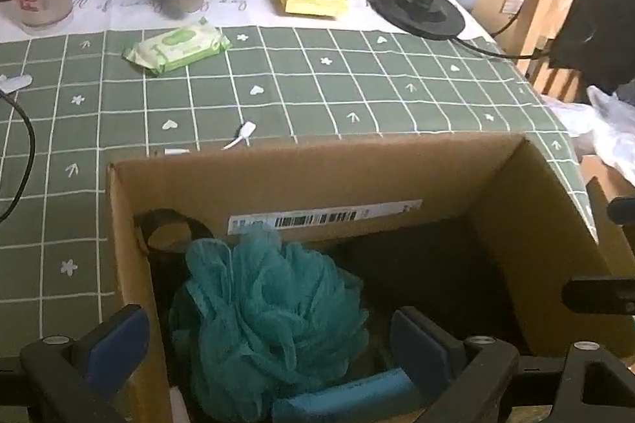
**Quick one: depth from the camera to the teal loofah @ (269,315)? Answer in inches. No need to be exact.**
Looks like 10 in.

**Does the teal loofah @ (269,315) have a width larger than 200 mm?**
No.

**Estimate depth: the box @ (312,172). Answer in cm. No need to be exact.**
Estimated at 26 cm.

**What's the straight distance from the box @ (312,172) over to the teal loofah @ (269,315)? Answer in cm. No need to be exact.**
That's roughly 8 cm.

